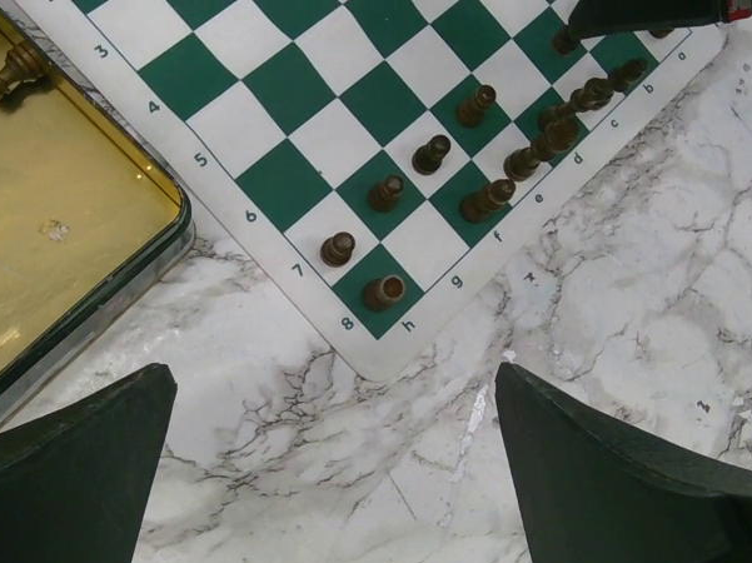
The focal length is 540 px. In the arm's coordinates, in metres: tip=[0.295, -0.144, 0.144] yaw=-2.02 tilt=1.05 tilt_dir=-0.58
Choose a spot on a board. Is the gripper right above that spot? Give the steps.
Board: at (285, 94)
Where the gripper would land: (288, 384)
Error right in the image ≈ -0.005 m
Error up in the image ≈ 0.152 m
Image right, in the arm's axes = (cos(yaw), sin(yaw)) = (cos(-2.02), sin(-2.02)) = (-0.434, -0.901)
Image up, in the arm's axes = (-sin(yaw), cos(yaw)) = (0.901, -0.434)
Move = error right × image right + error up × image up = -0.005 × (-0.434, -0.901) + 0.152 × (0.901, -0.434) = (0.139, -0.061) m
Goal = tip + move = (0.295, -0.144) + (0.139, -0.061) = (0.434, -0.205) m
Distance to move = √(0.139² + (-0.061)²) = 0.152 m
Lined up (within 0.02 m)? 0.152 ≥ 0.02, so no
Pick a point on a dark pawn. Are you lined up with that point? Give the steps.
Dark pawn: at (429, 155)
Where the gripper would land: (288, 384)
Error right in the image ≈ 0.070 m
Error up in the image ≈ 0.118 m
Image right, in the arm's axes = (cos(yaw), sin(yaw)) = (cos(-2.02), sin(-2.02)) = (-0.434, -0.901)
Image up, in the arm's axes = (-sin(yaw), cos(yaw)) = (0.901, -0.434)
Move = error right × image right + error up × image up = 0.070 × (-0.434, -0.901) + 0.118 × (0.901, -0.434) = (0.076, -0.114) m
Goal = tip + move = (0.295, -0.144) + (0.076, -0.114) = (0.371, -0.258) m
Distance to move = √(0.076² + (-0.114)²) = 0.137 m
Lined up (within 0.02 m)? 0.137 ≥ 0.02, so no
